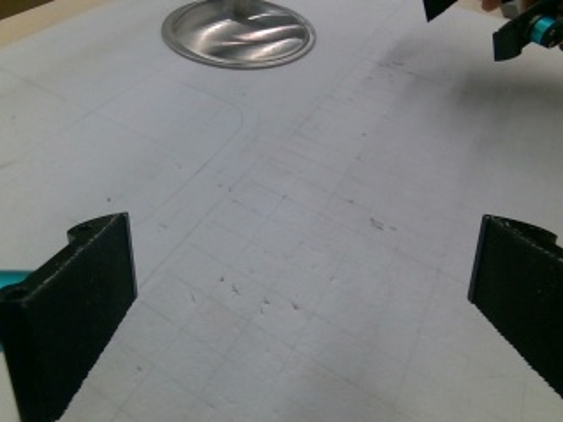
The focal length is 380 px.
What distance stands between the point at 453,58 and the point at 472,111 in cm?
9.1

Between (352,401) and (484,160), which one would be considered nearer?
(352,401)

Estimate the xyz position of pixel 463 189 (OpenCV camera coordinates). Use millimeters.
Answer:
(119, -14, 255)

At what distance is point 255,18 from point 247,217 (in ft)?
0.839

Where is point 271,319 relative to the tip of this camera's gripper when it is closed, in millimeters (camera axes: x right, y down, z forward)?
(-9, 43, 66)

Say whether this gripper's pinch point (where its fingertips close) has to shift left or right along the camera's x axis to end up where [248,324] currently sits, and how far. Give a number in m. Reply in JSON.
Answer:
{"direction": "left", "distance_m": 0.020}

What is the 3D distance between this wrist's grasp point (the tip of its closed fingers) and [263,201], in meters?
0.117

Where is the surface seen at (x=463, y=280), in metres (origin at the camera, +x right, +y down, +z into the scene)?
(0.097, 0.037, 0.207)

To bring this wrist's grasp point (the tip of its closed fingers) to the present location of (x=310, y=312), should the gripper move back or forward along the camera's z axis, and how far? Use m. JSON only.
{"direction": "forward", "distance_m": 0.070}

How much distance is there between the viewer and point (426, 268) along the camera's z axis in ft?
0.688

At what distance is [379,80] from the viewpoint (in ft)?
1.112

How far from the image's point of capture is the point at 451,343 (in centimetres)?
18.2

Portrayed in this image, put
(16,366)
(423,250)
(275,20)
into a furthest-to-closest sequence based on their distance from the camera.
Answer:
(275,20) > (423,250) > (16,366)

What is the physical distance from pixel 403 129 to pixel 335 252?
5.30 inches

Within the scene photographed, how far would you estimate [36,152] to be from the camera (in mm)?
236

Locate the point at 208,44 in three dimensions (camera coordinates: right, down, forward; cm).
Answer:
(-6.6, -15.0, 34.0)

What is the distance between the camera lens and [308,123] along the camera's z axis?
0.285m

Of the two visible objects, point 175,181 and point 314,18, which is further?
point 314,18

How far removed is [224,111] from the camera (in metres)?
0.284

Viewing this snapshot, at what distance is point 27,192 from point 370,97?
0.258m

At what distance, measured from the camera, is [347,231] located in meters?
0.221

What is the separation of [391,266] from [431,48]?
28.3 cm

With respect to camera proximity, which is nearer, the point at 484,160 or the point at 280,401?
the point at 280,401

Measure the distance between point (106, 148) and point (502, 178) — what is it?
26.7cm

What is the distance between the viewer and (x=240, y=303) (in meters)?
0.183

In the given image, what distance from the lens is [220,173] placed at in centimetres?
24.1

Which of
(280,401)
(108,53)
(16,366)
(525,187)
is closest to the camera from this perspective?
(16,366)
